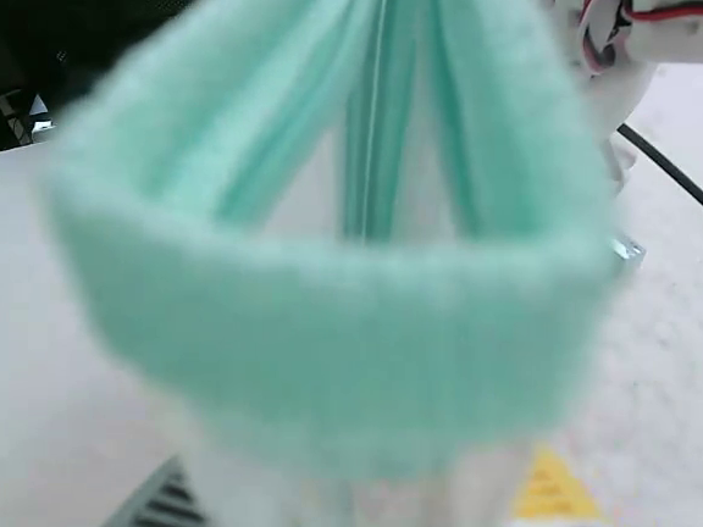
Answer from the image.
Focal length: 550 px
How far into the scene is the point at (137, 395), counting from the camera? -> About 0.263 metres.
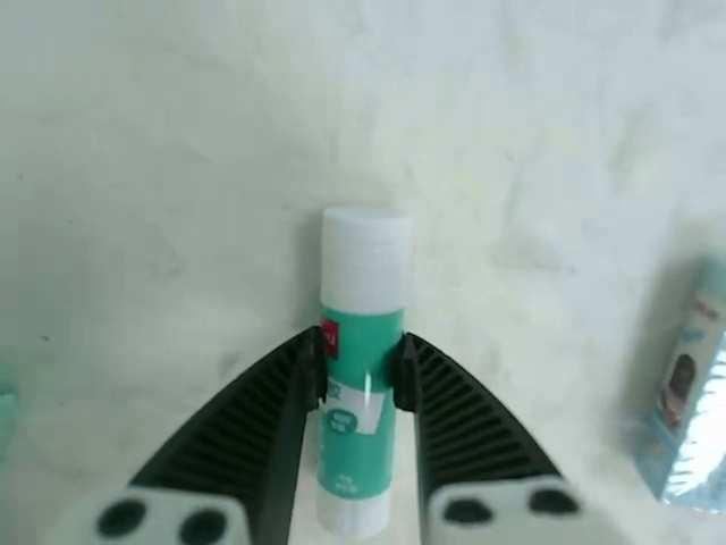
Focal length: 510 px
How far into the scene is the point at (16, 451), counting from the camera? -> About 0.163 metres.
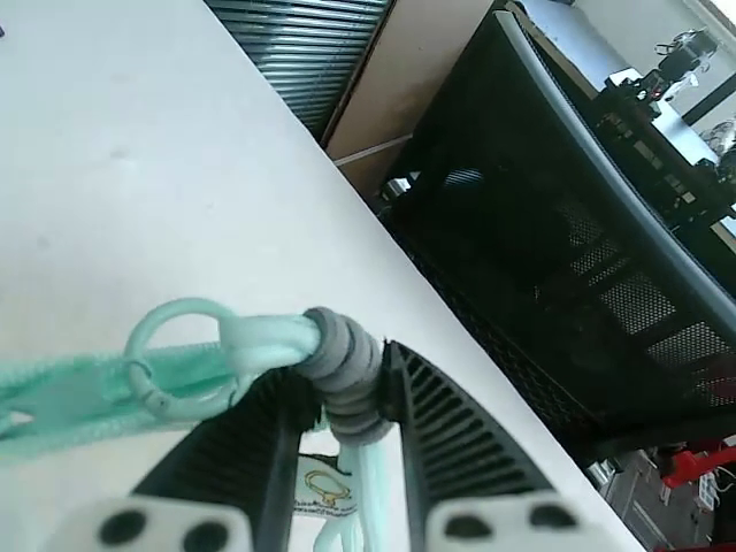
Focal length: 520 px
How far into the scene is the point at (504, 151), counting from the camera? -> About 0.519 metres.
